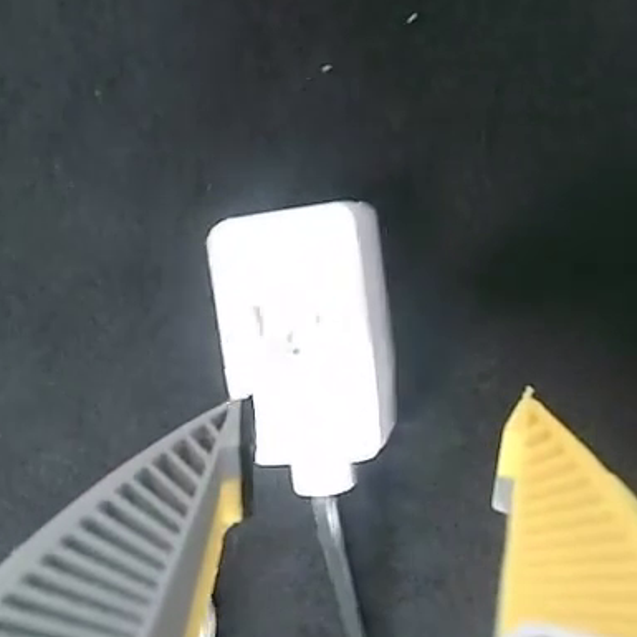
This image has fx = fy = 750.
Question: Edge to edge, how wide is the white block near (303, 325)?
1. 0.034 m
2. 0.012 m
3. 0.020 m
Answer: 1.

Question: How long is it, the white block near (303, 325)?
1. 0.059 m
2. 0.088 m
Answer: 1.

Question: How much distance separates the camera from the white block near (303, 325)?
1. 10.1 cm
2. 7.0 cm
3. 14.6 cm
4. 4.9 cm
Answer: 3.

